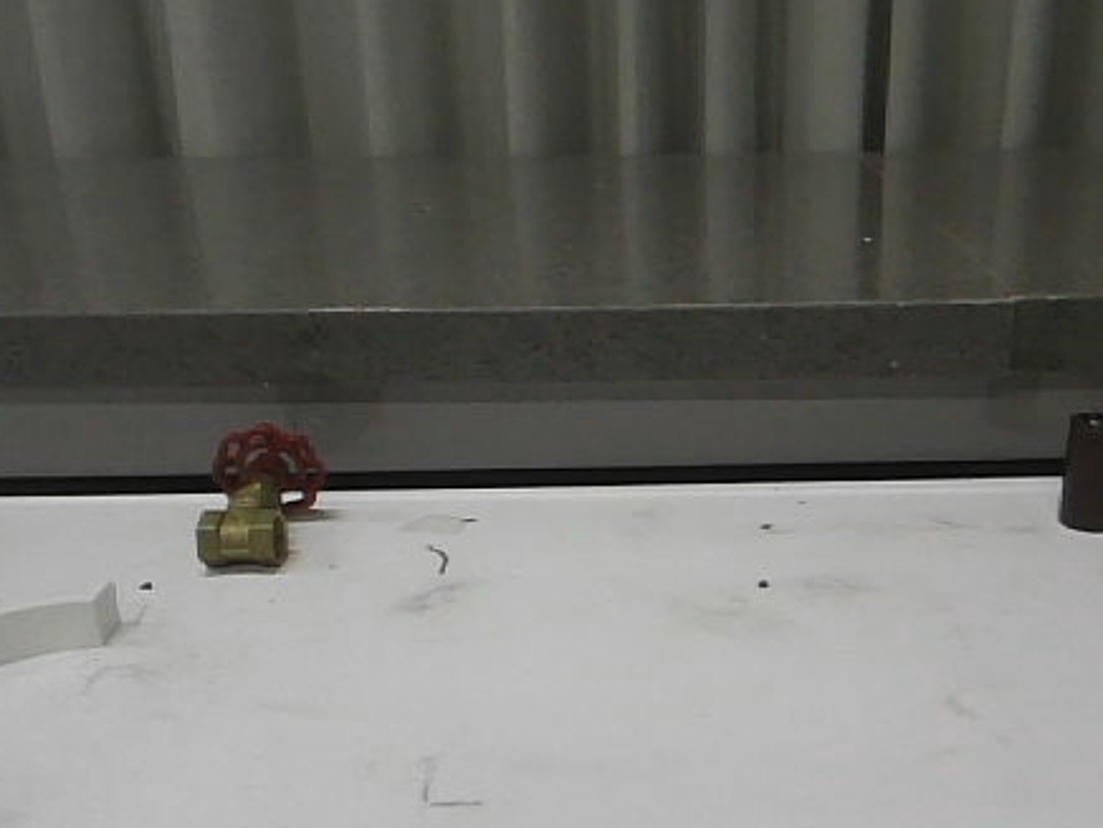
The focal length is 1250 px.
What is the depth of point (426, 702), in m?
0.462
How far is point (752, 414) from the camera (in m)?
0.657
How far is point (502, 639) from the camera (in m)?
0.508
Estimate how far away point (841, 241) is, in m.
1.246
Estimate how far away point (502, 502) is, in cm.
64.3
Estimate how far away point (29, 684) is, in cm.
47.9
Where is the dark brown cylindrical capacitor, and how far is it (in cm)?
(1099, 449), 57.5 cm
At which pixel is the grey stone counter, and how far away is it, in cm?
(49, 269), 132.6 cm
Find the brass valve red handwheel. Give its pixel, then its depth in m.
(271, 472), 0.600 m
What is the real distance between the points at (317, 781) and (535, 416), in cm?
28.6
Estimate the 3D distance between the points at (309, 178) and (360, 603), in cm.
89.6
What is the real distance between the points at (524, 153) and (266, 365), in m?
0.665
